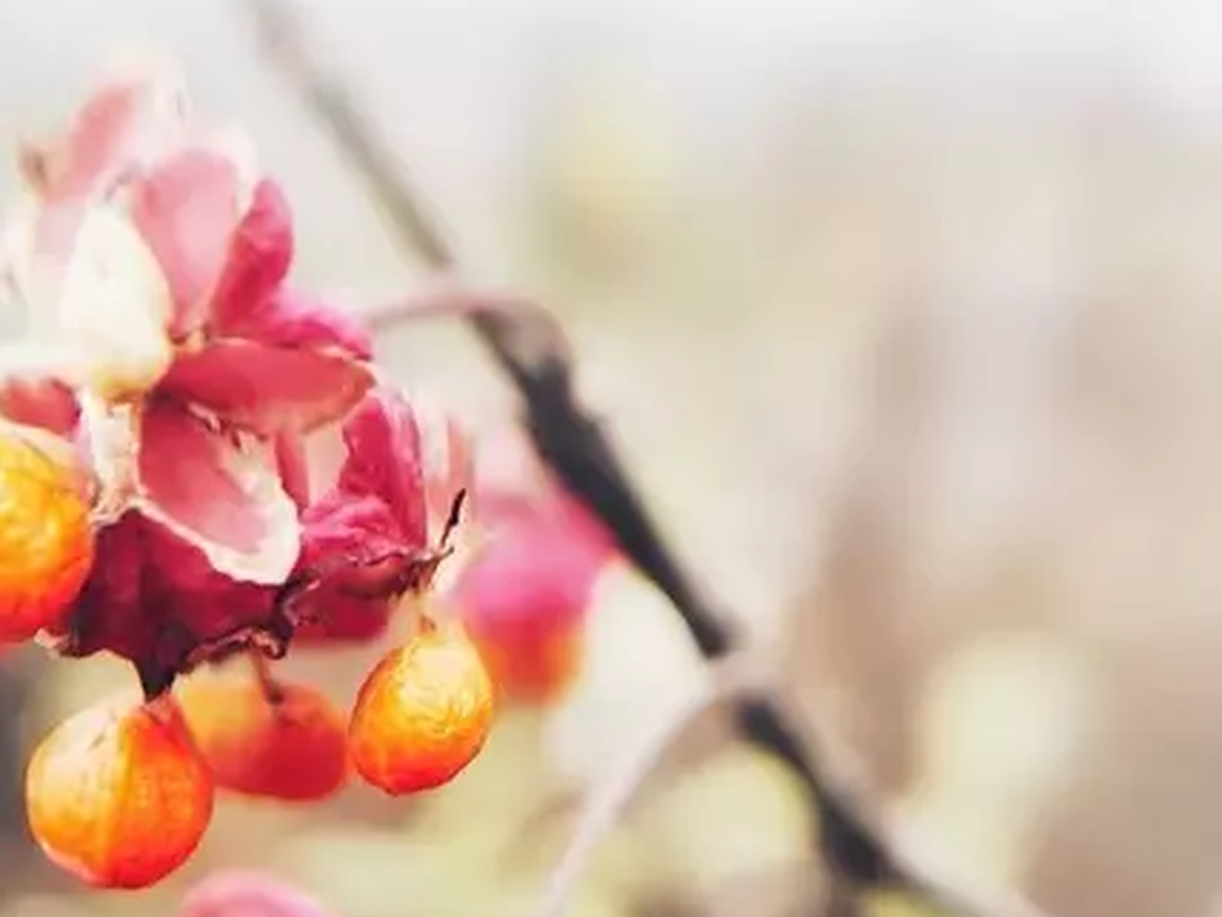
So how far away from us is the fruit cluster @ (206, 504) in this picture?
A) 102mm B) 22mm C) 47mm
A)
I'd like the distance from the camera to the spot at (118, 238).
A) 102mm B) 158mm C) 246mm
A)
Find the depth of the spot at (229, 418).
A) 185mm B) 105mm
B)
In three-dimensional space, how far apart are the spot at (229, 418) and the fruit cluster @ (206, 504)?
4mm.
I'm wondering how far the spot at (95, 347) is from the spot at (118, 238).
3mm.
